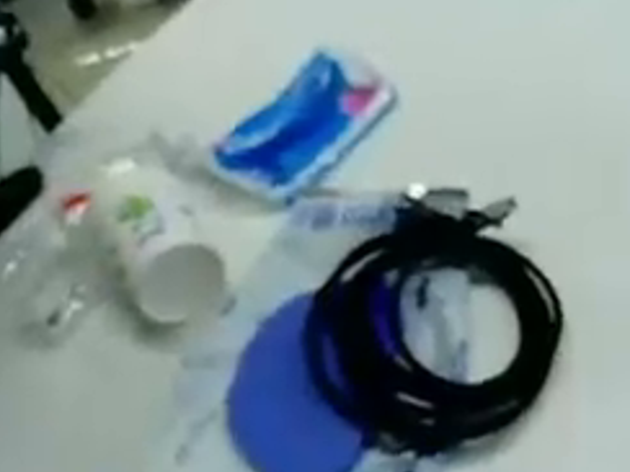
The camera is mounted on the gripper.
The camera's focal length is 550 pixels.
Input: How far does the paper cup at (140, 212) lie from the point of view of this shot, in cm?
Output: 29.2 cm
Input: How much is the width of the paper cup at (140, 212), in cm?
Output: 4.5 cm
